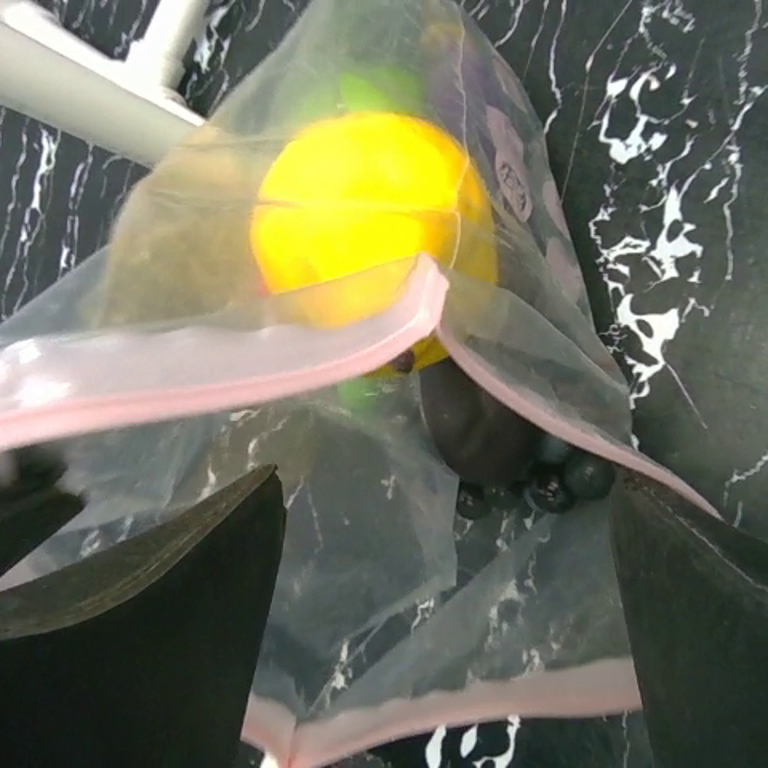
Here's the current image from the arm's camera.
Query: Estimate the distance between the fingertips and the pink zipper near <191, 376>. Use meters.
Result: 0.065 m
